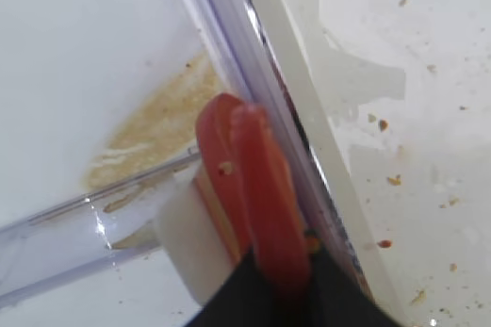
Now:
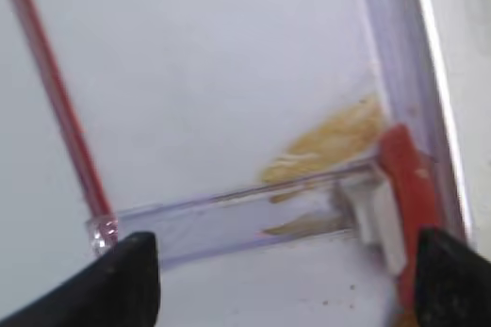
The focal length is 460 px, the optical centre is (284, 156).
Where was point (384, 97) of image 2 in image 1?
[212, 55]
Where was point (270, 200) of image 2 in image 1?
[104, 209]
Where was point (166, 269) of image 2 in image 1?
[8, 304]
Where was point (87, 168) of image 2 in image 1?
out of view
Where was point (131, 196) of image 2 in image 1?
out of view
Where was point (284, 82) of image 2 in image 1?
[74, 57]
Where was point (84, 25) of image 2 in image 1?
out of view
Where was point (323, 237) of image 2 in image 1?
hidden
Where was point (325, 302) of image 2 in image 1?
hidden
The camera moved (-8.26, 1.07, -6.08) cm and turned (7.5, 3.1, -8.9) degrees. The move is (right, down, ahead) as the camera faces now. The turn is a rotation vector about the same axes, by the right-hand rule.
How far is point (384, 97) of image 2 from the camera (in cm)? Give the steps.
Same point in image 1: (212, 55)
Lens distortion: small
Corrected for the turn = (212, 55) rotated by (-7.5, -3.1, 8.9) degrees = (200, 104)
Parallax in x = 200 - 384 = -184 px
Pixels from centre = 200 - 284 = -84 px
Depth = (focal length · move right - pixels from centre · move ahead) / parallax = (460 · (-8.26) - (-84) · (-6.08)) / (-184) = (-3799.6 - 510.72) / (-184) = -4310.32 / (-184) = 23.4 cm
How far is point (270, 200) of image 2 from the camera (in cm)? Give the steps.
Same point in image 1: (104, 209)
Lens distortion: small
Corrected for the turn = (104, 209) rotated by (-7.5, -3.1, 8.9) degrees = (60, 241)
Parallax in x = 60 - 270 = -210 px
Pixels from centre = 60 - 284 = -224 px
Depth = (focal length · move right - pixels from centre · move ahead) / parallax = (460 · (-8.26) - (-224) · (-6.08)) / (-210) = (-3799.6 - 1361.92) / (-210) = -5161.52 / (-210) = 24.6 cm
